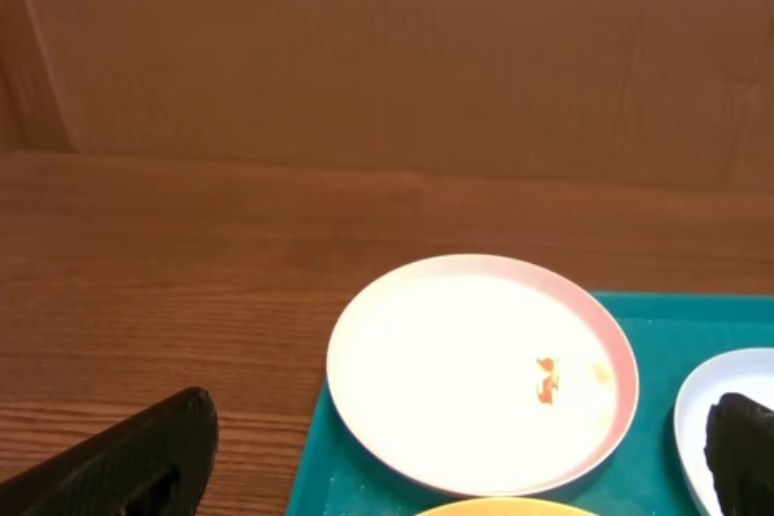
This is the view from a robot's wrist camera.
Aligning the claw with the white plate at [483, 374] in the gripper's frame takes 1.3 cm right and 14.8 cm down.
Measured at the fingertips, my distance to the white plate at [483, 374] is 23.3 cm.
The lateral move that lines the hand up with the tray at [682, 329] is 16.6 cm right.
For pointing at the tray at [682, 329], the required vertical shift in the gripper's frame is down.
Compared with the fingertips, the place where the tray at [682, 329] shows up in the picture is higher.
